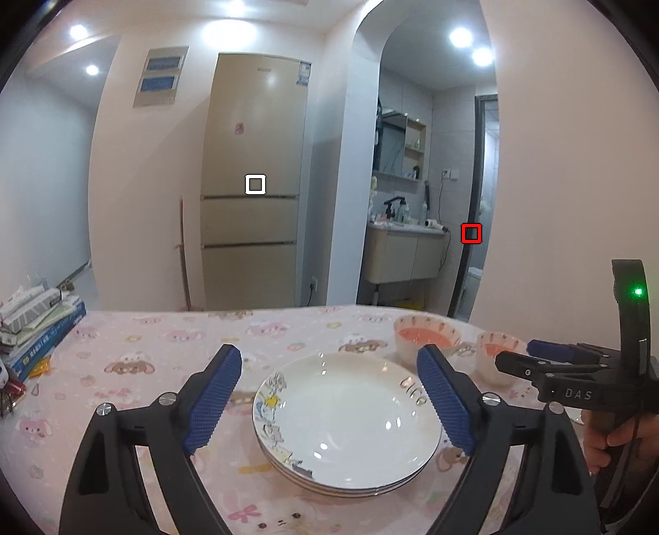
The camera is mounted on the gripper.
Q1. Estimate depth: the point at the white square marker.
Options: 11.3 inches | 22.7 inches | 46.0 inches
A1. 46.0 inches

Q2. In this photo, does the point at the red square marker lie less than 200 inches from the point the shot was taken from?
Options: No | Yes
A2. Yes

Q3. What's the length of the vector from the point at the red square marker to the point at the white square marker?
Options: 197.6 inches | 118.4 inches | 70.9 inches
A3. 70.9 inches

